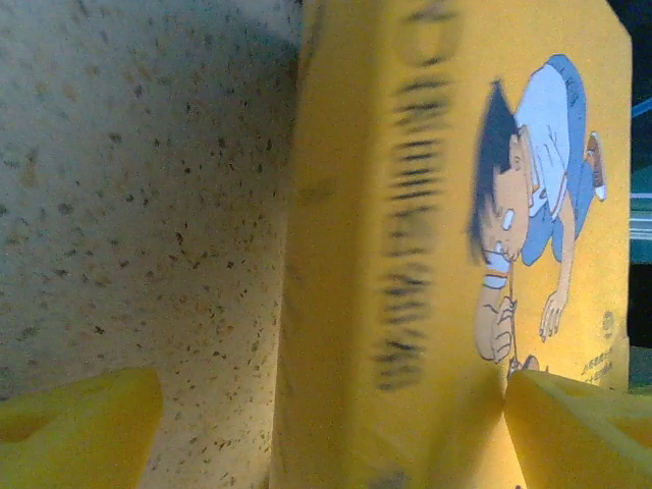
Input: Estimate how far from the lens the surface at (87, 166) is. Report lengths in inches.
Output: approx. 4 in
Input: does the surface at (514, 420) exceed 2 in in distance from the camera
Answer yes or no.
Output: yes
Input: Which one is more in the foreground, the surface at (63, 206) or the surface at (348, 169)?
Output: the surface at (348, 169)
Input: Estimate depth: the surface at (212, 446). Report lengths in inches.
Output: approx. 6 in
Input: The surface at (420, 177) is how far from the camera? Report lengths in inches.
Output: approx. 3 in
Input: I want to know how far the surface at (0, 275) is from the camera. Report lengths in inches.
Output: approx. 3 in
